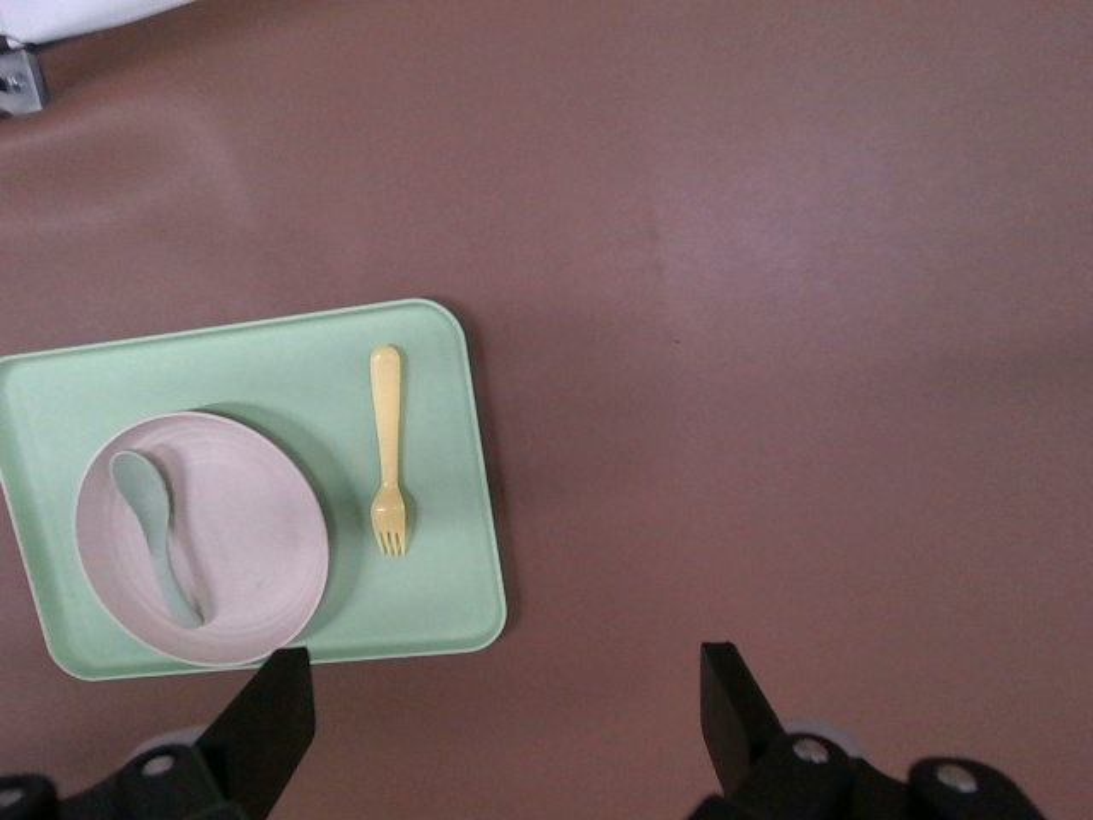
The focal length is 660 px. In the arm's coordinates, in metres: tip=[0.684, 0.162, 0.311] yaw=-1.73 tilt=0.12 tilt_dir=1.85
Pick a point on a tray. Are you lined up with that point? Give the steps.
Tray: pixel (286, 376)
Where the gripper would land: (580, 422)
Gap right in the picture ≈ -0.215 m
Gap up in the picture ≈ 0.034 m
Picture right, in the arm's axes = (cos(yaw), sin(yaw)) = (cos(-1.73), sin(-1.73)) = (-0.159, -0.987)
Picture up, in the arm's axes = (-sin(yaw), cos(yaw)) = (0.987, -0.159)
Move = gap right × picture right + gap up × picture up = -0.215 × (-0.159, -0.987) + 0.034 × (0.987, -0.159) = (0.068, 0.207) m
Goal = tip + move = (0.684, 0.162) + (0.068, 0.207) = (0.752, 0.369) m
Length of the move = √(0.068² + 0.207²) = 0.218 m
Lined up (within 0.02 m)? 0.218 ≥ 0.02, so no
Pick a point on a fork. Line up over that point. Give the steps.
Fork: pixel (388, 508)
Where the gripper would land: (580, 422)
Gap right in the picture ≈ -0.143 m
Gap up in the picture ≈ -0.063 m
Picture right, in the arm's axes = (cos(yaw), sin(yaw)) = (cos(-1.73), sin(-1.73)) = (-0.159, -0.987)
Picture up, in the arm's axes = (-sin(yaw), cos(yaw)) = (0.987, -0.159)
Move = gap right × picture right + gap up × picture up = -0.143 × (-0.159, -0.987) + (-0.063) × (0.987, -0.159) = (-0.039, 0.151) m
Goal = tip + move = (0.684, 0.162) + (-0.039, 0.151) = (0.645, 0.313) m
Length of the move = √((-0.039)² + 0.151²) = 0.156 m
Lined up before the move (within 0.02 m)? 0.156 ≥ 0.02, so no
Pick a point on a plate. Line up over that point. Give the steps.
Plate: pixel (248, 530)
Where the gripper would land: (580, 422)
Gap right in the picture ≈ -0.256 m
Gap up in the picture ≈ -0.084 m
Picture right, in the arm's axes = (cos(yaw), sin(yaw)) = (cos(-1.73), sin(-1.73)) = (-0.159, -0.987)
Picture up, in the arm's axes = (-sin(yaw), cos(yaw)) = (0.987, -0.159)
Move = gap right × picture right + gap up × picture up = -0.256 × (-0.159, -0.987) + (-0.084) × (0.987, -0.159) = (-0.042, 0.266) m
Goal = tip + move = (0.684, 0.162) + (-0.042, 0.266) = (0.642, 0.428) m
Length of the move = √((-0.042)² + 0.266²) = 0.269 m
Lined up before the move (within 0.02 m)? 0.269 ≥ 0.02, so no
